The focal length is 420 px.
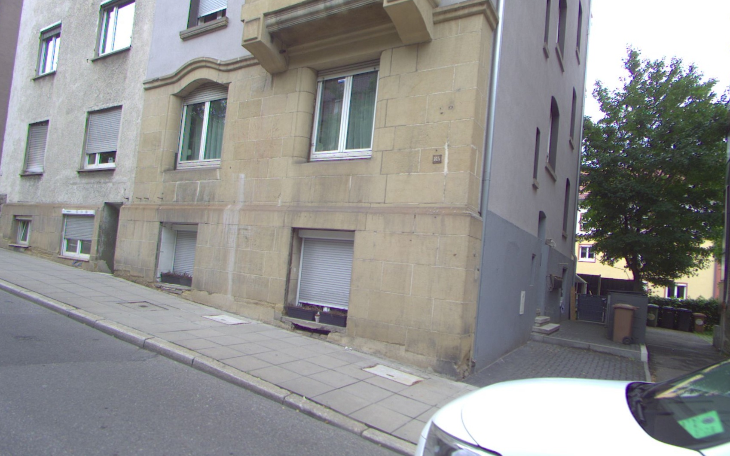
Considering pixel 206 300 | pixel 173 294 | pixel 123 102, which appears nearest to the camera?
pixel 206 300

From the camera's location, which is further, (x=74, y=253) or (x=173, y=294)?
(x=74, y=253)

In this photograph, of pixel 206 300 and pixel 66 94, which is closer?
pixel 206 300

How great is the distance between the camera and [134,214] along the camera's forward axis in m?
10.7

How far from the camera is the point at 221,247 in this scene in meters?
8.90

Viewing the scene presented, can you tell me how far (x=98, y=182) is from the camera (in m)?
12.0

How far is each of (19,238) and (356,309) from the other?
1385 cm

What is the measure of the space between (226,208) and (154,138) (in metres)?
3.44

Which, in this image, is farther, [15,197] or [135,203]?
[15,197]

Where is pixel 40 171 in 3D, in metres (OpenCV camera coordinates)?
(-10.46, -1.72, 14.27)

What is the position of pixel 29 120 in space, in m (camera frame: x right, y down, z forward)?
(-11.28, -3.47, 14.98)

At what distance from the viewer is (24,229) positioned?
1482 cm

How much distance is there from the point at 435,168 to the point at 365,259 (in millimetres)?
1799

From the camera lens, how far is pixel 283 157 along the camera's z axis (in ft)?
27.4

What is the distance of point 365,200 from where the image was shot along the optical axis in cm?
722

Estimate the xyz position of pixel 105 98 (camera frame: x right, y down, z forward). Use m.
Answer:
(-7.23, -3.46, 12.36)

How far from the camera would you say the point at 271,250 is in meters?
8.12

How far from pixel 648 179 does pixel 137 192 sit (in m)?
19.2

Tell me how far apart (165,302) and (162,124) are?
4473mm

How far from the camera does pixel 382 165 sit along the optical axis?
7.08 m

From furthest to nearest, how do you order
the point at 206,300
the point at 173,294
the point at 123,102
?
the point at 123,102, the point at 173,294, the point at 206,300

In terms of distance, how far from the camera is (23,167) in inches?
584

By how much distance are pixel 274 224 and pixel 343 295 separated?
190cm
